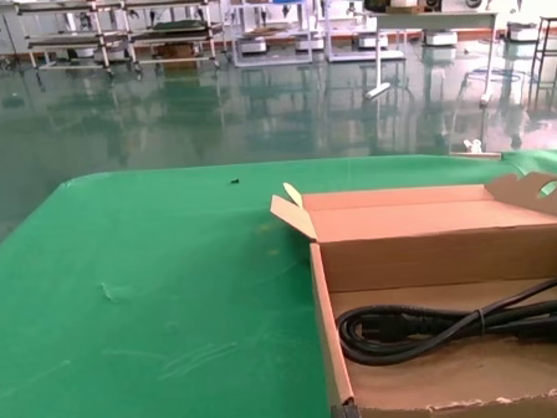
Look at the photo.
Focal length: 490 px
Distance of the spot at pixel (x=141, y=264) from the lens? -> 0.53m
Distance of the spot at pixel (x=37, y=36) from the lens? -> 5.09m
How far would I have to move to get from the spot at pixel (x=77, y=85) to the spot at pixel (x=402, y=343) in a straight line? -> 4.99m
